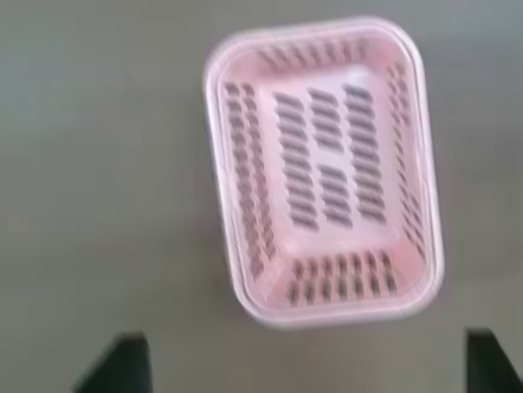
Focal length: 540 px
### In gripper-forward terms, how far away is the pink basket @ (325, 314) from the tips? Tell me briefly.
336 mm forward.

